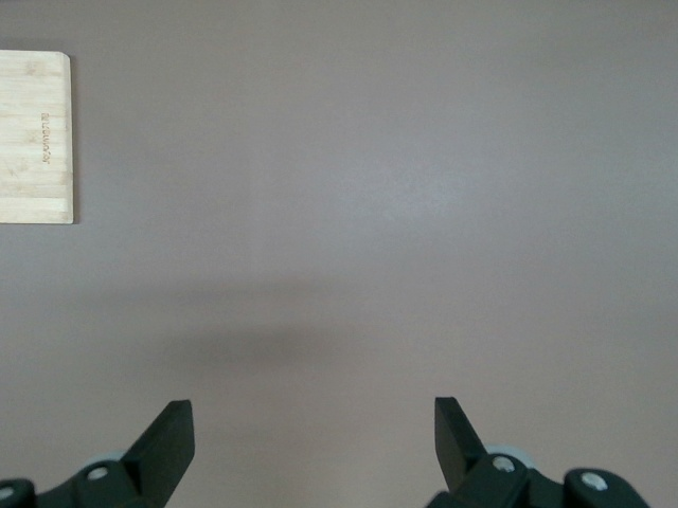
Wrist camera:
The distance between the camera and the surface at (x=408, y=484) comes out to 24.7 inches.
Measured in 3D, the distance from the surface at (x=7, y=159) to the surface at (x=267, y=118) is 14.6 inches.
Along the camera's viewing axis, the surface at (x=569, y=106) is 23.4 inches out.
